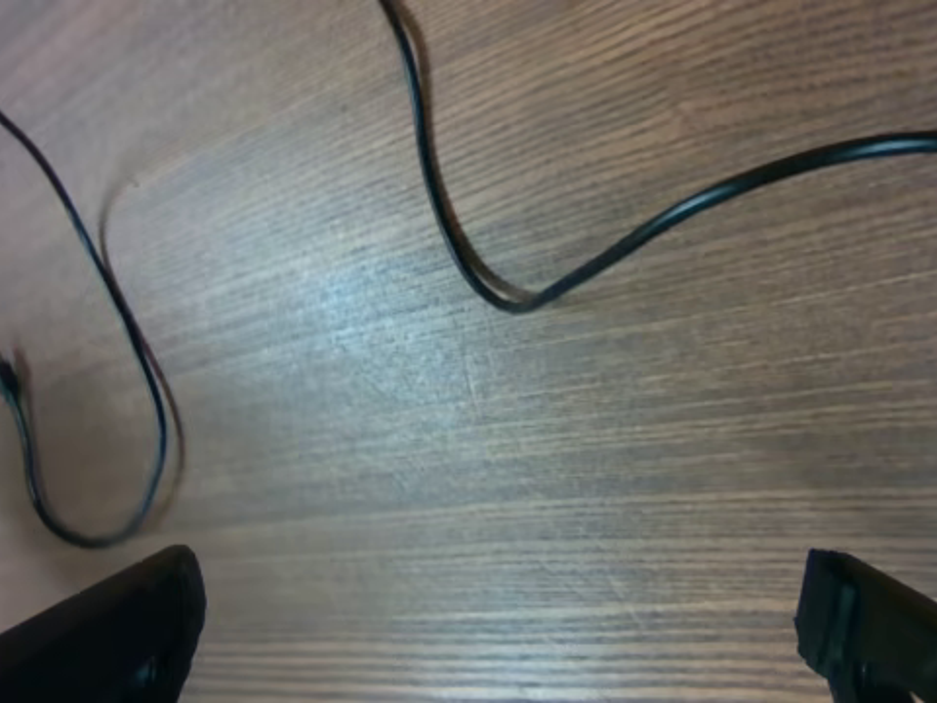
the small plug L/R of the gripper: left
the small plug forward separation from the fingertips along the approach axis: 19.8 centimeters
